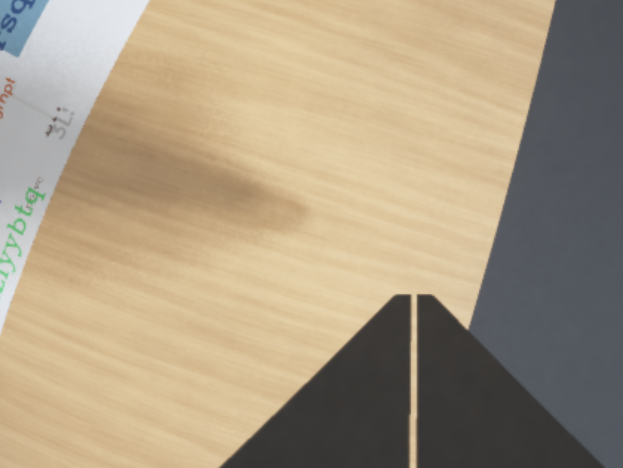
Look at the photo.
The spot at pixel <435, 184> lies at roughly 16 centimetres from the camera.
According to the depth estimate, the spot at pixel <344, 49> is 16 centimetres from the camera.
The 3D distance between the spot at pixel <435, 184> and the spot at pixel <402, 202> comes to 1 centimetre.
